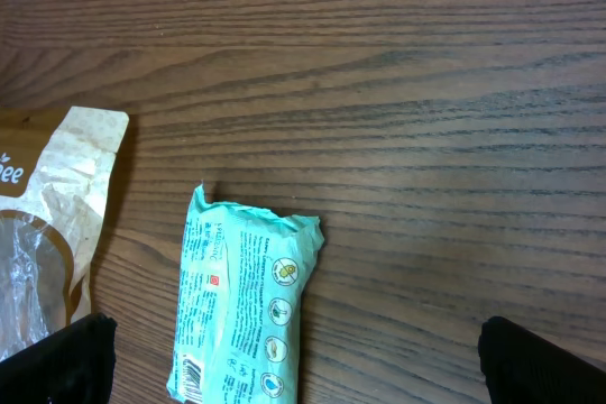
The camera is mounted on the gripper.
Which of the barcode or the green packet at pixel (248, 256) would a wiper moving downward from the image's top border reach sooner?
The green packet
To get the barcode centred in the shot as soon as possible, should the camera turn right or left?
Left
